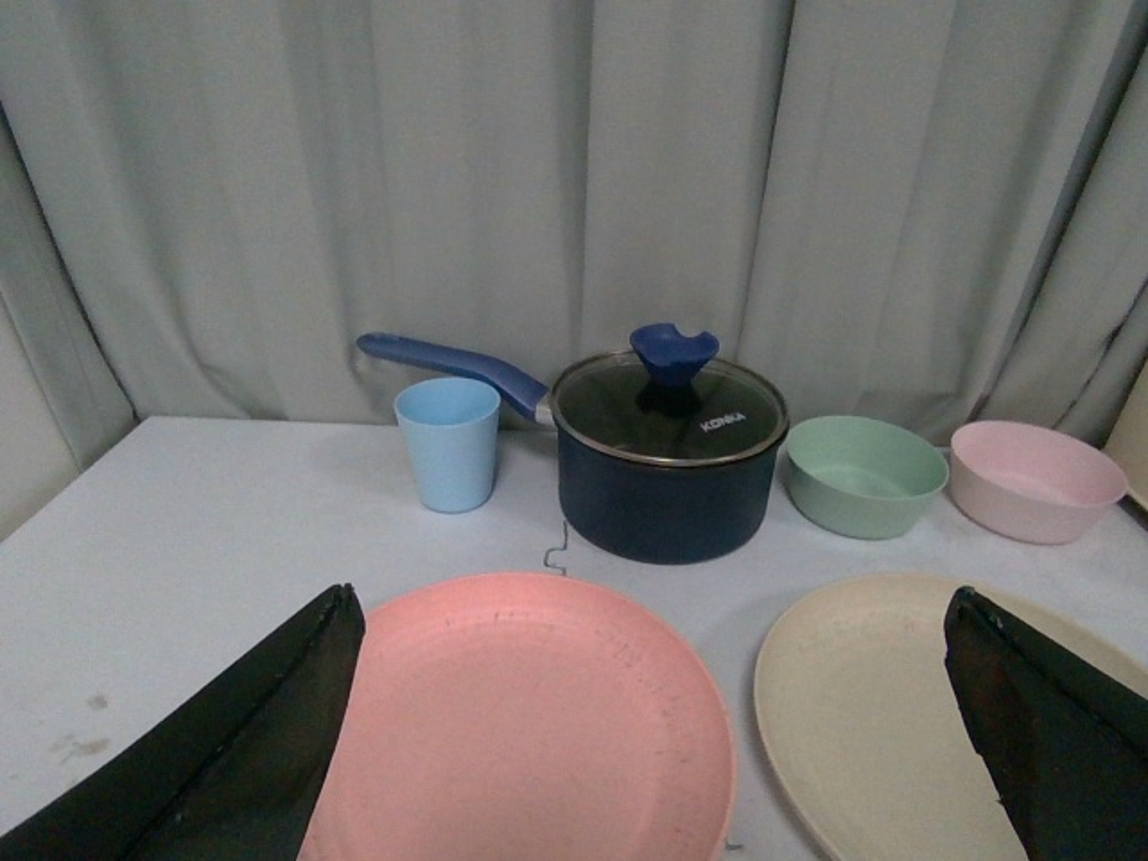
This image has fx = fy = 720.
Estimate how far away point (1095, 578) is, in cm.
50.3
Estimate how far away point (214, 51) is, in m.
0.470
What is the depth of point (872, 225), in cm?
51.5
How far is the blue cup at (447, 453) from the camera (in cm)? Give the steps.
Physical span ≈ 10.4 cm
Edges: (447, 377), (447, 512)
Span in the image = 512 - 377 = 135 px
Depth = focal length · physical span / span in the image = 720 · 10.4 / 135 = 55.5 cm
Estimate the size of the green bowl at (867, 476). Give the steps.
Physical span ≈ 11.4 cm
Edges: (788, 478), (947, 478)
Span in the image = 947 - 788 = 159 px
